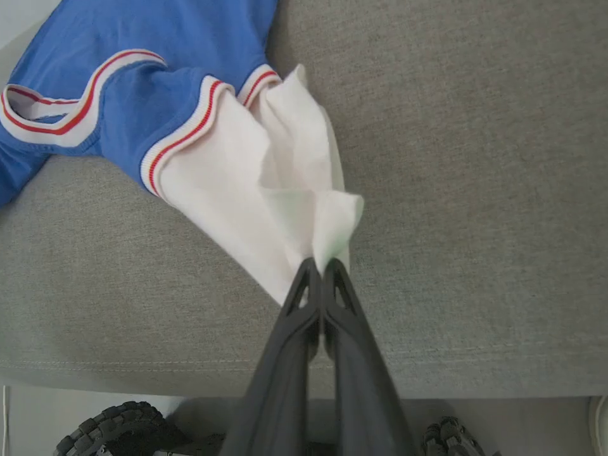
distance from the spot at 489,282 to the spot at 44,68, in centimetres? 41.0 centimetres
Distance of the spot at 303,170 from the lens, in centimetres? 13.6 centimetres
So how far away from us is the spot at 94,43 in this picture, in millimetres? 278 millimetres
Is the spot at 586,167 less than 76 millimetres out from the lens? no
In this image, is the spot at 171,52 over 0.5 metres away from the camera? no
